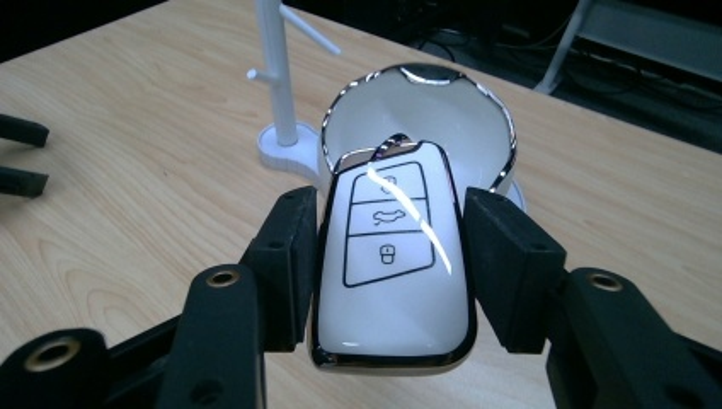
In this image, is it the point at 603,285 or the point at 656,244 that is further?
the point at 656,244

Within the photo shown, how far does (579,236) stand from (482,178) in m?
0.104

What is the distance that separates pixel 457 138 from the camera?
0.974 ft

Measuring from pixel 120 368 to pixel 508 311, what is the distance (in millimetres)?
74

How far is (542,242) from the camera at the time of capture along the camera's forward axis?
0.245 feet

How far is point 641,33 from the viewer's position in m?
1.319

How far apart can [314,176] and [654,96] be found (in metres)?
1.899

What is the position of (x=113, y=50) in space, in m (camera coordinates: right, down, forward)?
(-0.335, -0.208, 0.497)

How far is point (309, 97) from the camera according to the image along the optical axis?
0.432 m

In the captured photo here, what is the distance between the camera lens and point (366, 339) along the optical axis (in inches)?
3.22

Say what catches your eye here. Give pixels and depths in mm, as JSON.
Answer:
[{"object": "white car key fob", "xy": [394, 256], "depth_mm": 93}, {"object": "round white chrome-rimmed bowl", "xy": [421, 111], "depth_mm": 297}]

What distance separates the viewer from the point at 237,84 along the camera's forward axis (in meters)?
0.449

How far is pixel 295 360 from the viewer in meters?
0.241

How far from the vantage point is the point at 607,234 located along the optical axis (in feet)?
1.018

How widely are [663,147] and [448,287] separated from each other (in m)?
0.429

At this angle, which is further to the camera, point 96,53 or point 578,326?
point 96,53

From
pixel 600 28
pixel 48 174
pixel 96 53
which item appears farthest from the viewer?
pixel 600 28

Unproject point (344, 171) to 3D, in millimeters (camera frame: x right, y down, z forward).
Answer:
(-5, -11, 121)
